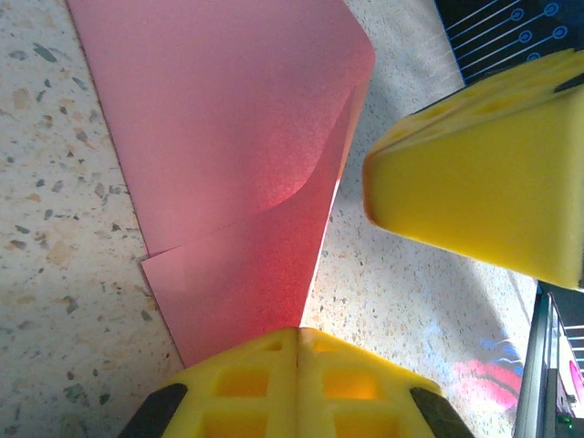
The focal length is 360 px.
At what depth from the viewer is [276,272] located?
10.6 centimetres

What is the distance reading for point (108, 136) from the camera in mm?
92

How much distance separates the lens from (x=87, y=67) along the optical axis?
0.09 metres

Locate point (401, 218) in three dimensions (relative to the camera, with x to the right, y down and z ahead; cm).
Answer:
(2.2, 0.0, 7.1)

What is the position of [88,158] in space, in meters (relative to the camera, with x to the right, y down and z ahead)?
(-0.050, -0.015, 0.087)

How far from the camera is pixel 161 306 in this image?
0.09 metres

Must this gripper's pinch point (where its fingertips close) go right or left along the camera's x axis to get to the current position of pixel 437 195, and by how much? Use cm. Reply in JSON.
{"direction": "right", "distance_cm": 2.6}

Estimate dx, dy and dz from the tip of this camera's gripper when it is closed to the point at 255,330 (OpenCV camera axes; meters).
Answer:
(-0.012, -0.003, 0.006)

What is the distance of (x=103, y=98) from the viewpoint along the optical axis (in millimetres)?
93

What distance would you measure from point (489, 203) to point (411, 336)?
14.1cm

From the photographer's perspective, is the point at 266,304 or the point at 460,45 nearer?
the point at 266,304

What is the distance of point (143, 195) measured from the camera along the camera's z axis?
0.306ft

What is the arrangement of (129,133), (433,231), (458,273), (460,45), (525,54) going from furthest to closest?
(460,45) → (525,54) → (458,273) → (129,133) → (433,231)

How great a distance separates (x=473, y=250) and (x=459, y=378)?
0.19 meters

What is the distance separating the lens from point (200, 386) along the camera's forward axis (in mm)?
63

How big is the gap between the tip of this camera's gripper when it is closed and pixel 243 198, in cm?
4.5

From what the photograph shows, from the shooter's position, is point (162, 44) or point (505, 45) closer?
point (162, 44)

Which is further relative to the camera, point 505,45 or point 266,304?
point 505,45

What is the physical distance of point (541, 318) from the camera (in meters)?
0.48

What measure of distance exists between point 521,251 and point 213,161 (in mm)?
78

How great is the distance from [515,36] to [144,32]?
0.65 m

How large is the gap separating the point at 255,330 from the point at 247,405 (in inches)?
1.60

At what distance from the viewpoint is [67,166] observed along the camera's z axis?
0.08m

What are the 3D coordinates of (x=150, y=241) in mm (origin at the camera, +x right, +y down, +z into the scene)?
(-37, 6, 92)

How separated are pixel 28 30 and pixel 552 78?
118 millimetres

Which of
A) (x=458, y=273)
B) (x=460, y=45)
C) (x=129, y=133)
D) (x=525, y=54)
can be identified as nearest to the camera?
(x=129, y=133)

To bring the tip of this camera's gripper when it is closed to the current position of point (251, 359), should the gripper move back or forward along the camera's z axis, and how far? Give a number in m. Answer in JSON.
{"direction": "back", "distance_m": 0.020}
